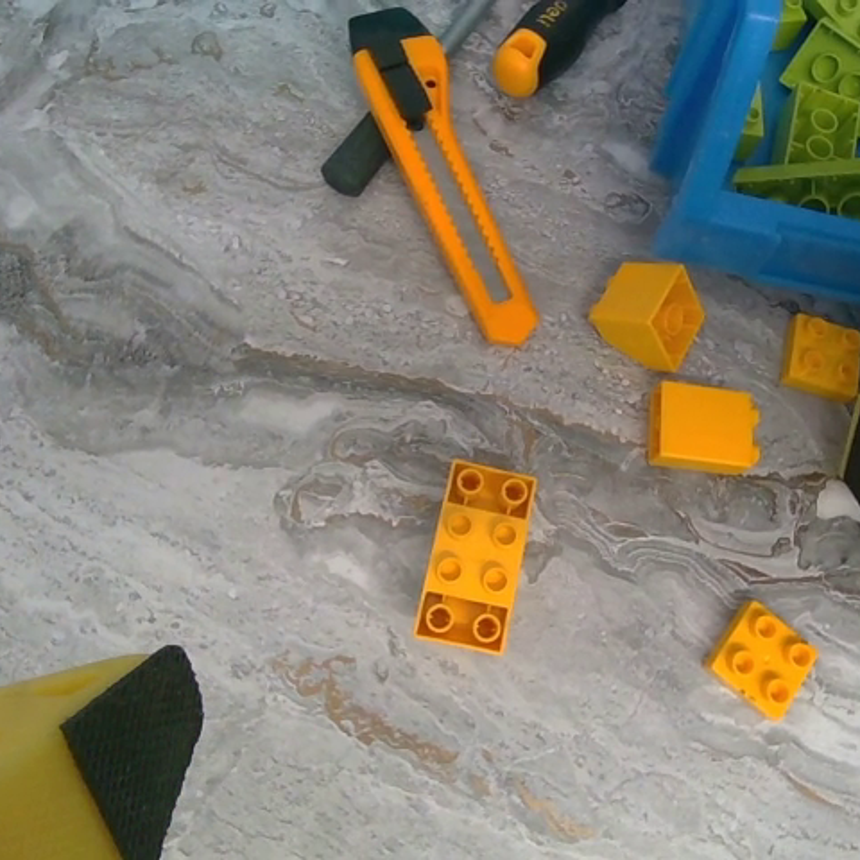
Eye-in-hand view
**Question:** does the screwdriver at column 541, row 36 fall within 0.2 metres of gripper tips
**Answer:** nope

**Question:** Where is the orange box cutter at column 452, row 199 left-right relative to the gripper fingers, and how far, in m?
**Answer:** left 0.034

**Question:** In the gripper frame, how far must I translate up or down so I'm aligned with the orange box cutter at column 452, row 199, in m?
**Answer:** up 0.033

